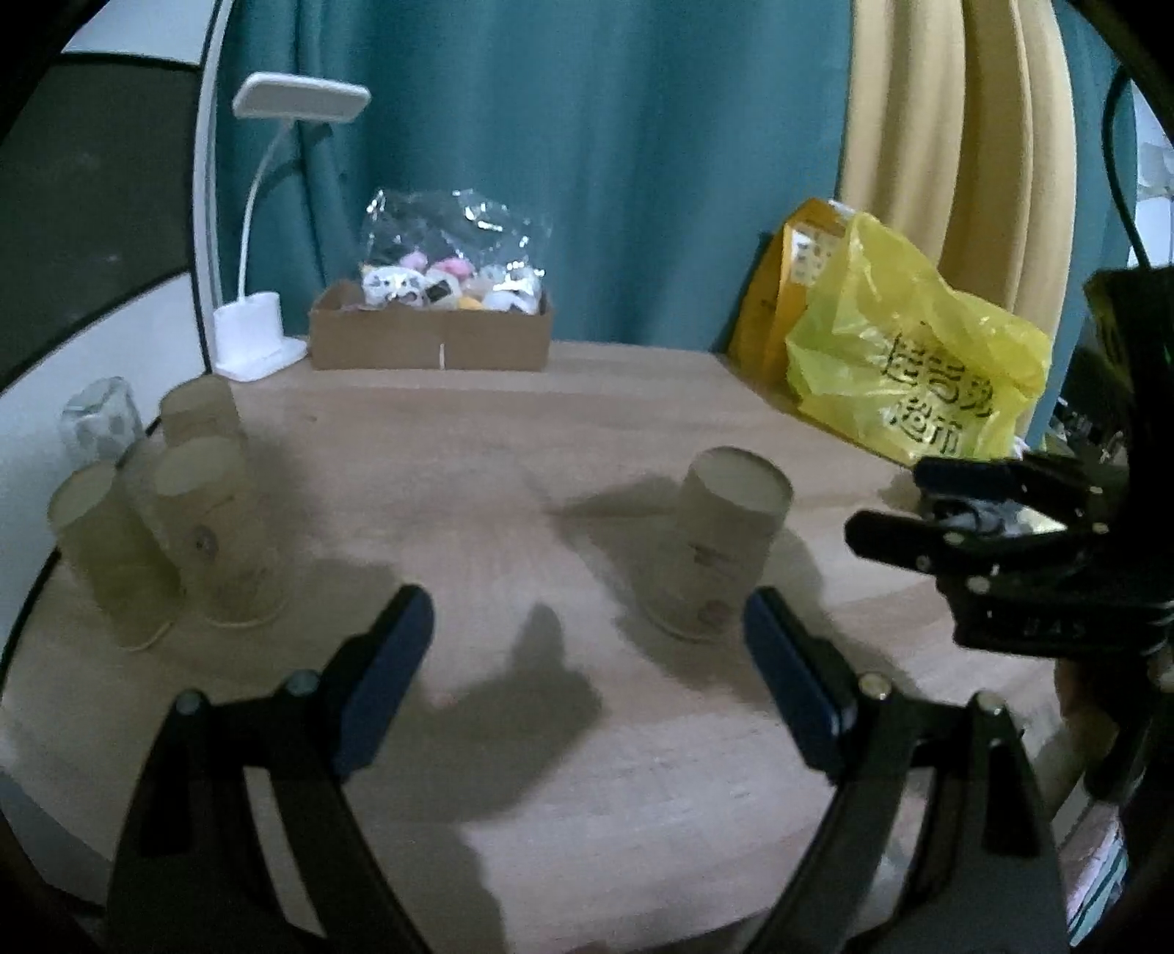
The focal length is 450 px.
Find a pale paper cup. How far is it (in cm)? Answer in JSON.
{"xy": [716, 542], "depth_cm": 19.5}
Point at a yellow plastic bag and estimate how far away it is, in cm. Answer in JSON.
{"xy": [910, 351], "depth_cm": 39.9}
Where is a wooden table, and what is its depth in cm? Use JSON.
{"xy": [514, 454], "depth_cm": 33.9}
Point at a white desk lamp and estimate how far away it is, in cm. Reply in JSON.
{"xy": [254, 329], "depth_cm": 38.1}
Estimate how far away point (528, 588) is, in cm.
23.6
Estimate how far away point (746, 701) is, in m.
0.191
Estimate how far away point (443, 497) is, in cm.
28.6
